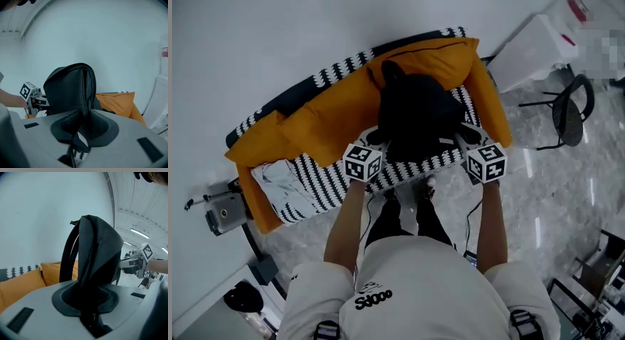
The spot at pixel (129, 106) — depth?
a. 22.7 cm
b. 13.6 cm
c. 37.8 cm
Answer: c
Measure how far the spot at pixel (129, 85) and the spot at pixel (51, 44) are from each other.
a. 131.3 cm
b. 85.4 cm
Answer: a
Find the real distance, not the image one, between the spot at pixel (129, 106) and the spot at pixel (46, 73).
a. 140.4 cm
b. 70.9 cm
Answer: a
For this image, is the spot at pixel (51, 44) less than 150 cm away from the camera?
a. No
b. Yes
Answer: b
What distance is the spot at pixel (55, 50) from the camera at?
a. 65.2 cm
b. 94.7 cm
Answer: a
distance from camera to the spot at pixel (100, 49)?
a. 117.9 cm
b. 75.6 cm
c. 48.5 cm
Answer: c
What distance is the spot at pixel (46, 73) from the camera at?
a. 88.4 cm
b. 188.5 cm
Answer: a
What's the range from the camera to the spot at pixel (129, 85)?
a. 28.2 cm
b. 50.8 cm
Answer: b
